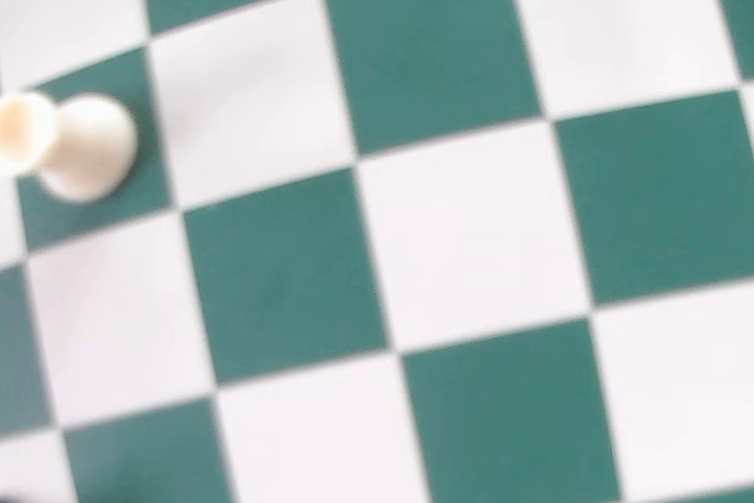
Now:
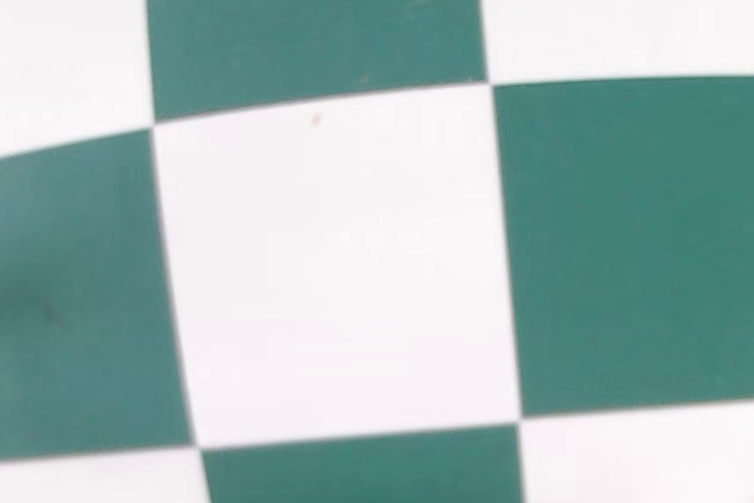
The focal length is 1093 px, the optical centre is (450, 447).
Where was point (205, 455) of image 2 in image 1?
out of view
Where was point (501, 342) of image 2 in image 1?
out of view
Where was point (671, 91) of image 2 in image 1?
[729, 491]
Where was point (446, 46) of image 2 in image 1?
[602, 480]
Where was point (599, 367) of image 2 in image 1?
out of view
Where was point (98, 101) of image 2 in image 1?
out of view
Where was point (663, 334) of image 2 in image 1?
out of view
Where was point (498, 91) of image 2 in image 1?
out of view
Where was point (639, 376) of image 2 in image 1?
out of view
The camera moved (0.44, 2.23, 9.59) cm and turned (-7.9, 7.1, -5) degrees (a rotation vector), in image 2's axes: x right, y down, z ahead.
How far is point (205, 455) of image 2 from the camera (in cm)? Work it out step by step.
Same point in image 1: out of view, so can't triangulate
Depth by eye ≈ 12.4 cm
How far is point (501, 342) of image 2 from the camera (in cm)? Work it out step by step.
Same point in image 1: out of view, so can't triangulate
Depth by eye ≈ 11.9 cm
